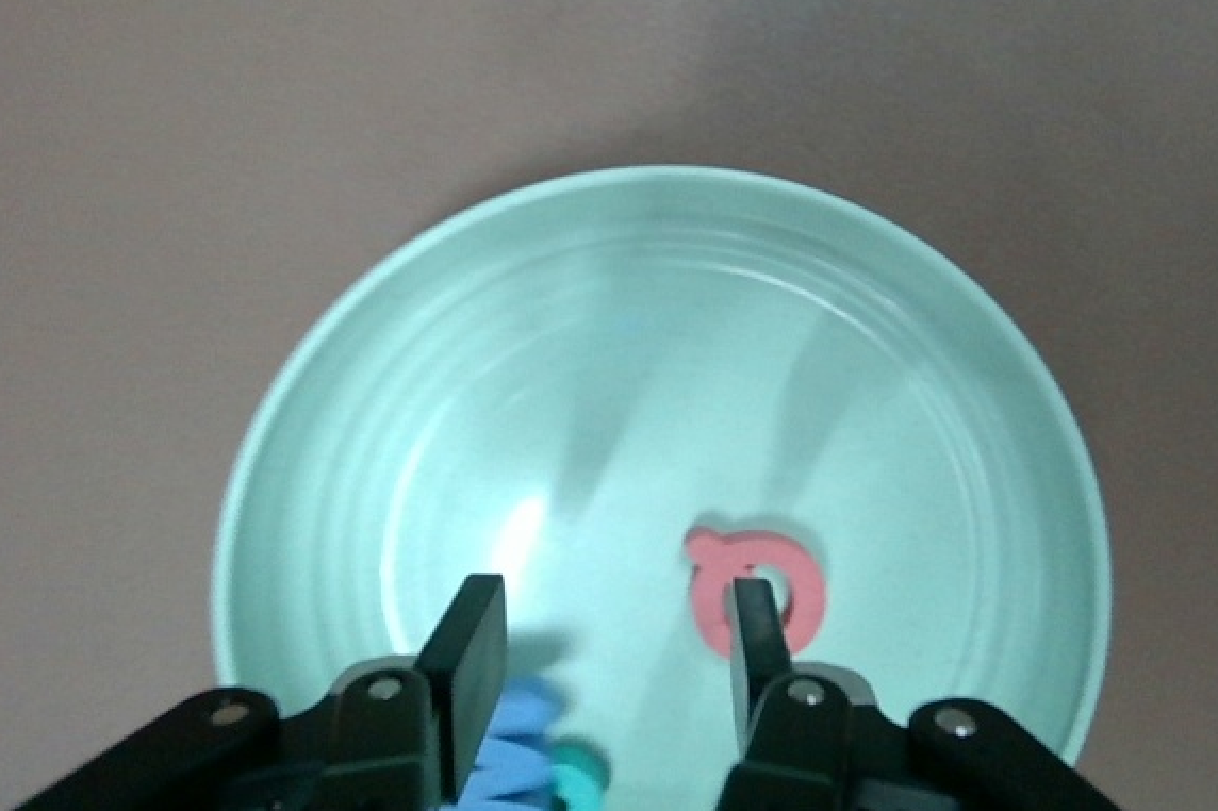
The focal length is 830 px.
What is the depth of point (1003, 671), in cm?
20.1
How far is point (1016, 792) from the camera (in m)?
0.095
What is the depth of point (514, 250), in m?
0.186
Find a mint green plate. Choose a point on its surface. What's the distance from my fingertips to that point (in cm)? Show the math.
Where the fingertips would meet: at (617, 646), depth ≈ 16.4 cm
Mint green plate: at (616, 358), depth ≈ 20.2 cm
Ahead = object depth - fingertip depth = 20.2 - 16.4 = 3.8 cm
Right of the fingertips ≈ -0.2 cm
Down from the fingertips ≈ -5.6 cm
Total distance = sqrt(ahead^2 + right^2 + down^2) = sqrt(3.8^2 + (-0.2)^2 + (-5.6)^2) = 6.8 cm
